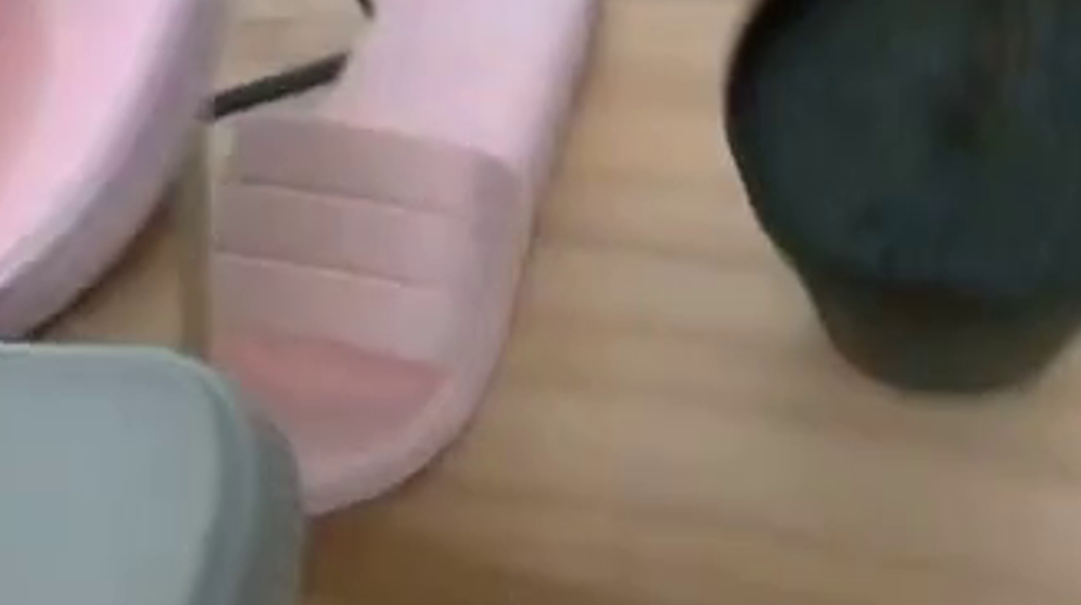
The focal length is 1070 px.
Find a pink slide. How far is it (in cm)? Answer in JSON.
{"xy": [378, 190], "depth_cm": 37.6}
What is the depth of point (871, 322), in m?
0.279
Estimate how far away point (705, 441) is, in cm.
34.6
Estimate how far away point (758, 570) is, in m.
0.327
